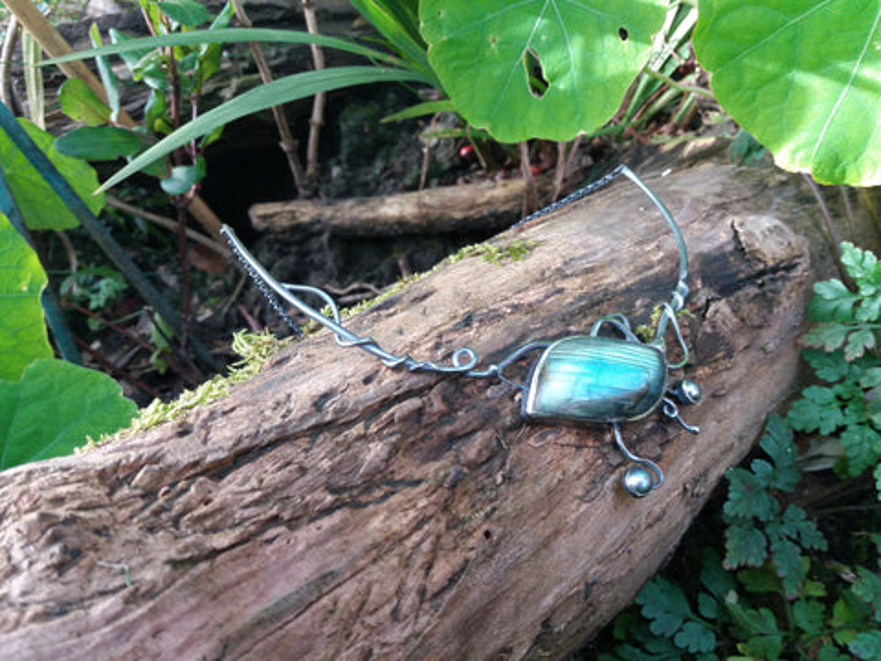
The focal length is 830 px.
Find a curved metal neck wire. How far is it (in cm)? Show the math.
Position in the image: (467, 353)
Edge pixels: (283, 316), (687, 265)
Size in pixels = sqrt((687 - 283)**2 + (316 - 265)**2) = 407 px
Actual size ~ 11.9 cm
Depth = focal length * actual size / size in pixels = 830 * 11.9 / 407 = 24.3 cm
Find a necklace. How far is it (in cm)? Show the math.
Position in the image: (560, 364)
Edge pixels: (245, 268), (700, 390)
Size in pixels = sqrt((700 - 245)**2 + (390 - 268)**2) = 471 px
Actual size ~ 13.3 cm
Depth = focal length * actual size / size in pixels = 830 * 13.3 / 471 = 23.4 cm
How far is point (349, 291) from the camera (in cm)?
40.8
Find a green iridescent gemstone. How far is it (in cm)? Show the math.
Position in the image: (595, 380)
Edge pixels: (527, 390), (665, 373)
Size in pixels = sqrt((665 - 527)**2 + (390 - 373)**2) = 139 px
Actual size ~ 3.9 cm
Depth = focal length * actual size / size in pixels = 830 * 3.9 / 139 = 23.3 cm
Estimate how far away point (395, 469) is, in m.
0.220
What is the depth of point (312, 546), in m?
0.204
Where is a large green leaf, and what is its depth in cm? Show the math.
Position in the image: (263, 103)
Edge pixels: (101, 188), (413, 70)
Size in pixels = sqrt((413 - 101)**2 + (188 - 70)**2) = 334 px
Actual size ~ 12.2 cm
Depth = focal length * actual size / size in pixels = 830 * 12.2 / 334 = 30.3 cm
